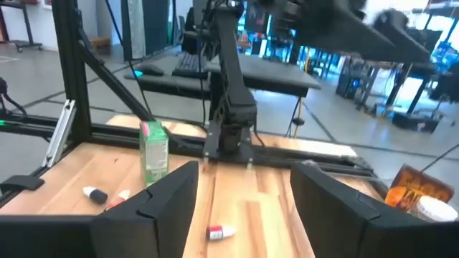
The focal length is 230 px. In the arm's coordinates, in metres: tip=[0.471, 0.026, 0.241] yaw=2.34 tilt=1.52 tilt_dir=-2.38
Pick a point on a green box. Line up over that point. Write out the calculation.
Green box: pixel (153, 140)
Where the gripper would land: below the picture
Offset right in the picture ≈ -0.117 m
Offset up in the picture ≈ 0.260 m
Picture right, in the arm's axes = (cos(yaw), sin(yaw)) = (cos(2.34), sin(2.34)) = (-0.696, 0.718)
Picture up, in the arm's axes = (-sin(yaw), cos(yaw)) = (-0.718, -0.696)
Move = offset right × picture right + offset up × picture up = -0.117 × (-0.696, 0.718) + 0.260 × (-0.718, -0.696) = (-0.105, -0.265) m
Target = tip + move = (0.471, 0.026) + (-0.105, -0.265) = (0.366, -0.239) m
Length of the move = √((-0.105)² + (-0.265)²) = 0.285 m
Lined up before the move (within 0.02 m)? 0.285 ≥ 0.02, so no
